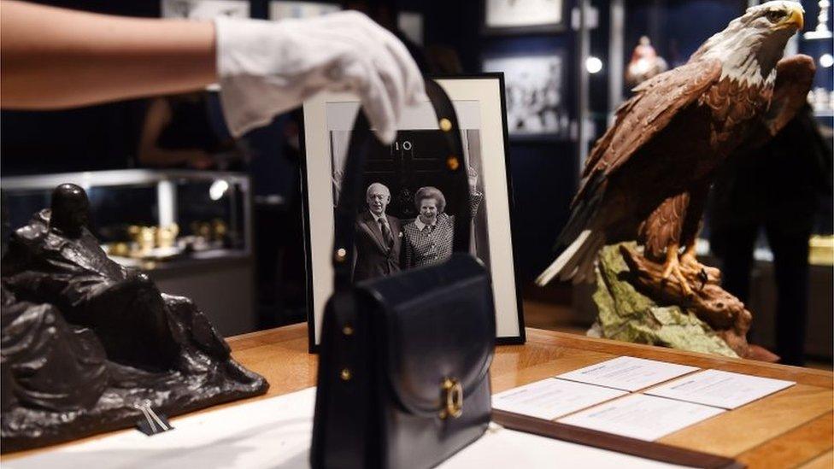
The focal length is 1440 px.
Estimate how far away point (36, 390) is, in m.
1.512
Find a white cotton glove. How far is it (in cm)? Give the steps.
Position in the image: (312, 67)
Edge pixels: (218, 64), (419, 73)
Size in pixels = sqrt((419 - 218)^2 + (73 - 64)^2) = 201 px
Real size ≈ 18.4 cm
Depth = focal length * real size / size in pixels = 1440 * 18.4 / 201 = 131.8 cm
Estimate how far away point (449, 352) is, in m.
1.439
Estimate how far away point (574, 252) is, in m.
2.290
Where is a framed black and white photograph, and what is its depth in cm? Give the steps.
Position in the image: (413, 196)
Edge pixels: (305, 194), (510, 199)
Size in pixels = sqrt((510 - 305)^2 + (199 - 194)^2) = 205 px
Real size ≈ 27.1 cm
Depth = focal length * real size / size in pixels = 1440 * 27.1 / 205 = 190.4 cm
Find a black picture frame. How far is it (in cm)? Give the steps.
Position in the image: (510, 213)
Edge pixels: (305, 262), (510, 180)
Size in pixels = sqrt((510 - 305)^2 + (262 - 180)^2) = 221 px
Real size ≈ 29.2 cm
Depth = focal length * real size / size in pixels = 1440 * 29.2 / 221 = 190.3 cm
